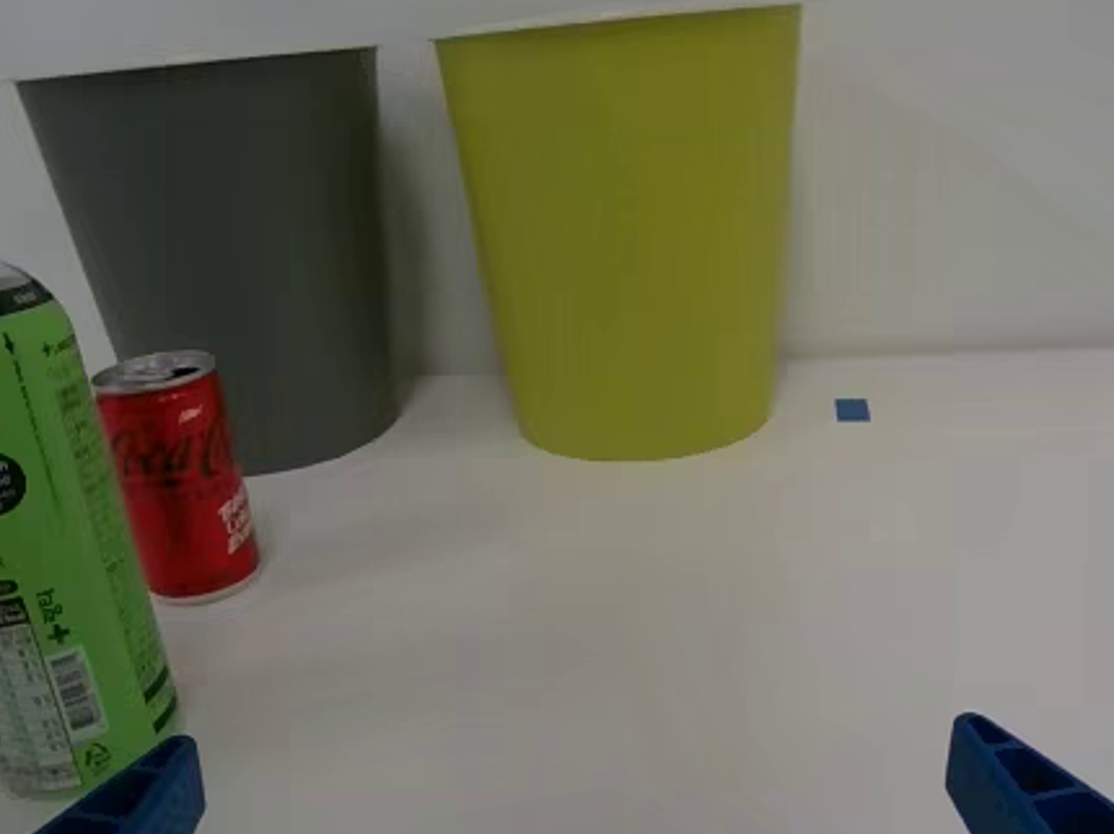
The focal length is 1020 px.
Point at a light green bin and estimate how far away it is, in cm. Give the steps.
Pixel: (633, 231)
Edges: (616, 21), (664, 459)
Size in pixels = √((664 − 616)² + (459 − 21)²) = 441 px
Actual size ≈ 22.7 cm
Depth = focal length × actual size / size in pixels = 1020 × 22.7 / 441 = 52.5 cm
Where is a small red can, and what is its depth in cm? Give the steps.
Pixel: (177, 480)
Edges: (149, 355), (208, 599)
Size in pixels = √((208 − 149)² + (599 − 355)²) = 251 px
Actual size ≈ 11.2 cm
Depth = focal length × actual size / size in pixels = 1020 × 11.2 / 251 = 45.5 cm
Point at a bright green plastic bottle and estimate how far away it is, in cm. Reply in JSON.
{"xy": [34, 537], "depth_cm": 30.7}
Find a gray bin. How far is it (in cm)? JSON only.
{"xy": [231, 252], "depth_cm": 53.9}
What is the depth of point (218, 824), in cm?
32.4
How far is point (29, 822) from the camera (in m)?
0.334
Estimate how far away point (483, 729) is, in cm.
35.9
